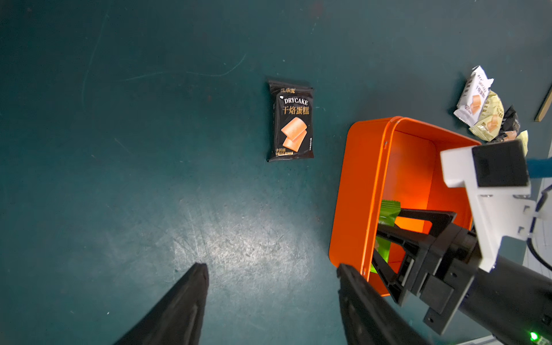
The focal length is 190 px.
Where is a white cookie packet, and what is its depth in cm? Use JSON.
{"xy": [478, 84], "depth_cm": 31.2}
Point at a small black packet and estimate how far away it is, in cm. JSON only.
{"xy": [292, 97], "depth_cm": 19.2}
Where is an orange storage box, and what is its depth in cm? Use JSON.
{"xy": [407, 138], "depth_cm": 27.7}
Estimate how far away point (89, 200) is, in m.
0.153
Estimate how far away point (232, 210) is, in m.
0.196
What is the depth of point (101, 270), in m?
0.161
